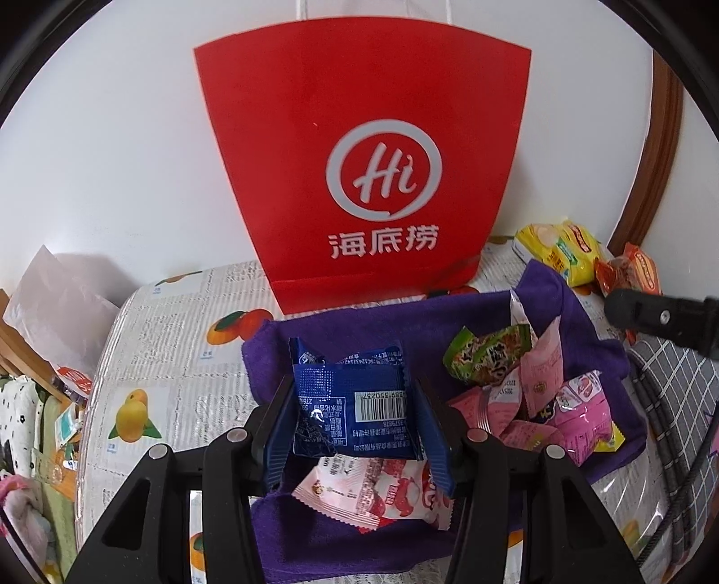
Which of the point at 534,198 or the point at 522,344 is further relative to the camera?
the point at 534,198

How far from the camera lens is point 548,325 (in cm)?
24.9

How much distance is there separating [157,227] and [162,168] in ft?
0.29

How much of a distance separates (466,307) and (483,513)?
228mm

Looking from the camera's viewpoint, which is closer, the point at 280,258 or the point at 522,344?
the point at 522,344

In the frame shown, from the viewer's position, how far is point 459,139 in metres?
0.16

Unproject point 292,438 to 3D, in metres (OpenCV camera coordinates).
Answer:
(-0.023, 0.046, 0.093)

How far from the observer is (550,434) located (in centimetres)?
13.6

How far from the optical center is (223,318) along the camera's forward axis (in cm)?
30.2

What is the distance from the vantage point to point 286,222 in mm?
205

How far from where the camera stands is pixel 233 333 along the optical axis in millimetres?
288

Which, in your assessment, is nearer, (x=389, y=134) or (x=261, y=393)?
(x=389, y=134)

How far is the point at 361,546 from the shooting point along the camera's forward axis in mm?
139

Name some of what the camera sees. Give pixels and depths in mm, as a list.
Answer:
- tabletop (179,342): 279 mm

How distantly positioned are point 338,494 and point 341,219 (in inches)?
7.62

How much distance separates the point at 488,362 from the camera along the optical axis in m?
0.20

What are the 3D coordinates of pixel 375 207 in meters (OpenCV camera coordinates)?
(0.015, -0.082, 0.202)

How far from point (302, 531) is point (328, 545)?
0.070 feet
